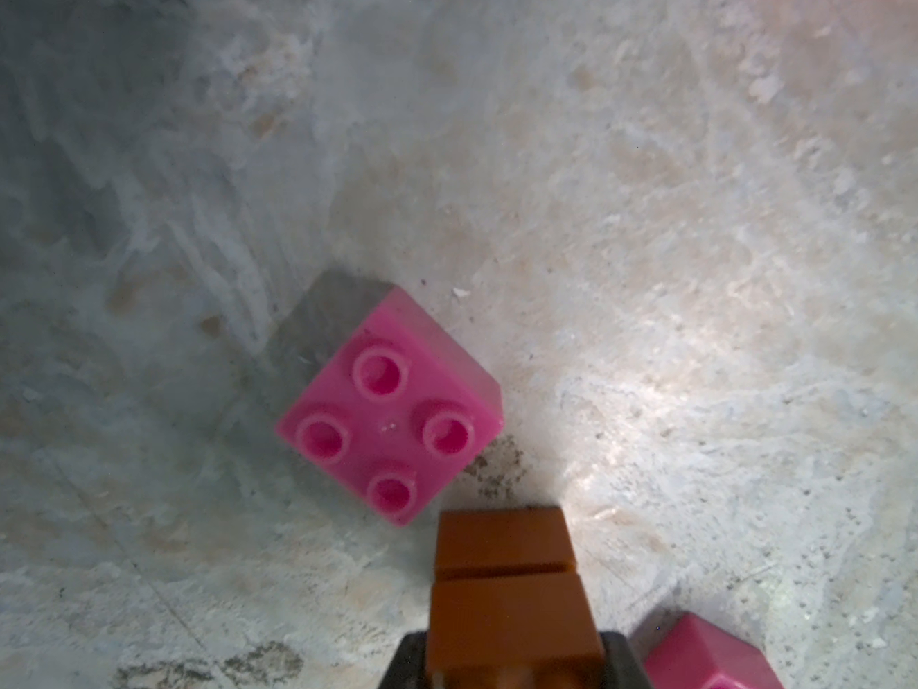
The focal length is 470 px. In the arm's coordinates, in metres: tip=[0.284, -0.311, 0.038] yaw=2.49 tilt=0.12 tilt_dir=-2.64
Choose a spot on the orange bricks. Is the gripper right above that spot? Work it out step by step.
Orange bricks: pixel (505, 584)
Spot straight below the gripper: (510, 653)
Offset right in the picture ≈ -0.002 m
Offset up in the picture ≈ 0.015 m
Picture right, in the arm's axes = (cos(yaw), sin(yaw)) = (cos(2.49), sin(2.49)) = (-0.795, 0.606)
Picture up, in the arm's axes = (-sin(yaw), cos(yaw)) = (-0.606, -0.795)
Move = offset right · picture right + offset up · picture up = -0.002 · (-0.795, 0.606) + 0.015 · (-0.606, -0.795) = (-0.007, -0.013) m
Target = tip + move = (0.284, -0.311) + (-0.007, -0.013) = (0.277, -0.324) m
Distance to move = √((-0.007)² + (-0.013)²) = 0.015 m
Lined up (within 0.02 m)? 0.015 < 0.02, so yes
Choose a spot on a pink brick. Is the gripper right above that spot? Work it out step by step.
Pink brick: pixel (389, 427)
Spot straight below the gripper: (510, 653)
Offset right in the picture ≈ -0.023 m
Offset up in the picture ≈ 0.044 m
Picture right, in the arm's axes = (cos(yaw), sin(yaw)) = (cos(2.49), sin(2.49)) = (-0.795, 0.606)
Picture up, in the arm's axes = (-sin(yaw), cos(yaw)) = (-0.606, -0.795)
Move = offset right · picture right + offset up · picture up = -0.023 · (-0.795, 0.606) + 0.044 · (-0.606, -0.795) = (-0.008, -0.049) m
Target = tip + move = (0.284, -0.311) + (-0.008, -0.049) = (0.276, -0.360) m
Distance to move = √((-0.008)² + (-0.049)²) = 0.050 m
Lined up (within 0.02 m)? 0.050 ≥ 0.02, so no
